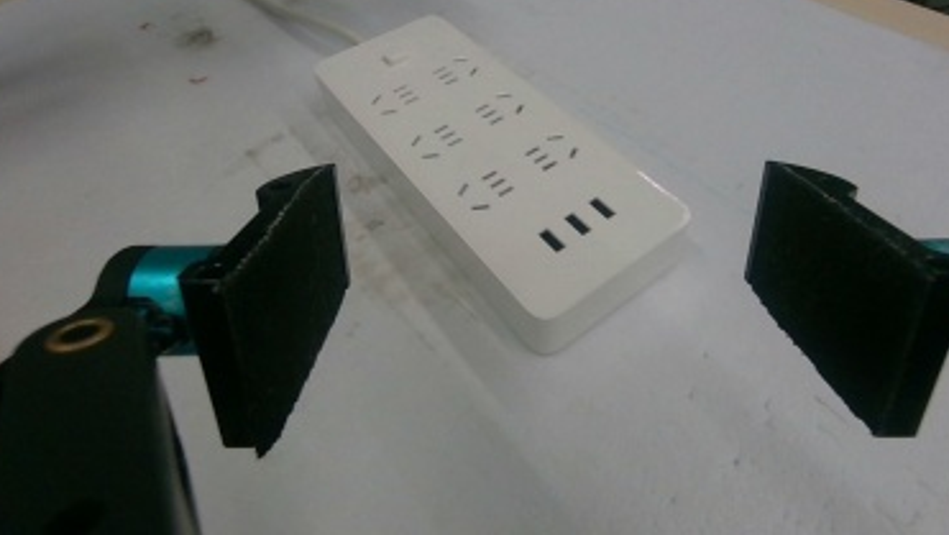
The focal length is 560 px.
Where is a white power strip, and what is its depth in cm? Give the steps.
Pixel: (500, 165)
Opposite edges: (425, 224), (559, 109)
Size in the image = √((559 − 425)² + (224 − 109)²) = 177 px
Real size ≈ 8.9 cm
Depth = focal length × real size ÷ size in the image = 560 × 8.9 ÷ 177 = 28.2 cm
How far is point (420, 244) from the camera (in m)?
0.270
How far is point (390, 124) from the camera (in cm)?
28.3
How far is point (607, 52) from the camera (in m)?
0.362
